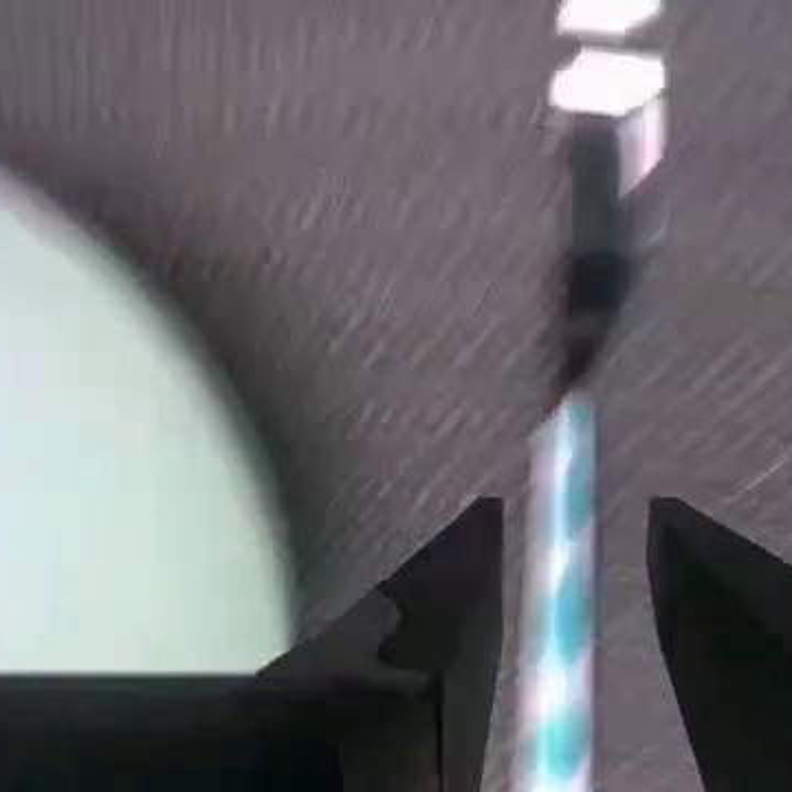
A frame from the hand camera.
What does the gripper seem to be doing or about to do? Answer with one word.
Grasping
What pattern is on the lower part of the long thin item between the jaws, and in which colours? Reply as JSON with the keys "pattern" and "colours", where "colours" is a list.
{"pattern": "stripes", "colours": ["teal", "white"]}
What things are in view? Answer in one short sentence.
A pale rounded object like a plate, a long thin item with a colourful handle, and dark gripper jaws are seen over a grey-brown surface.
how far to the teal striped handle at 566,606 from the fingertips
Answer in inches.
3.0 inches
